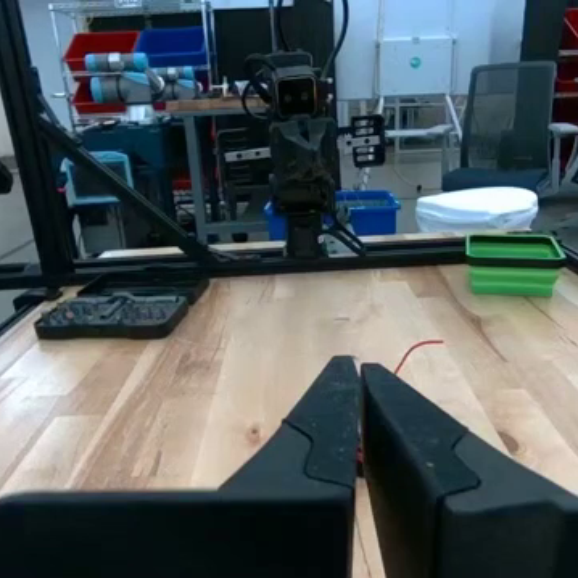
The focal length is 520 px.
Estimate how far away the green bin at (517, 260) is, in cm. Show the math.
Actual size ~ 10.6 cm
Opposite edges: (469, 264), (564, 264)
Apparent size = 564 - 469 = 95 px
Depth = focal length * actual size / apparent size = 520 * 10.6 / 95 = 58.0 cm
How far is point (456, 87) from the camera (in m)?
4.633
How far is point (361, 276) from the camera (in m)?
0.732
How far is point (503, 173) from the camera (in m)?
2.834
